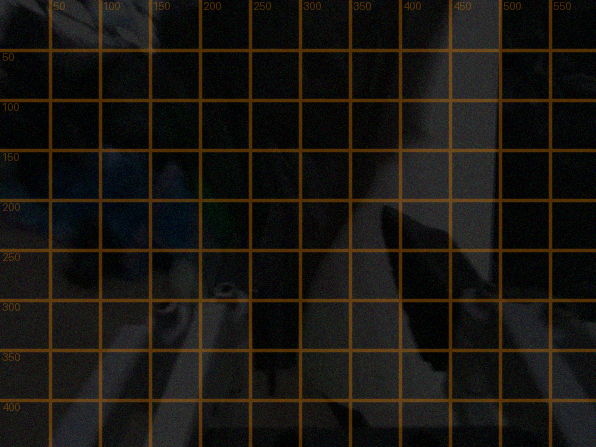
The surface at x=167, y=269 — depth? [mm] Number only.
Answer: 750
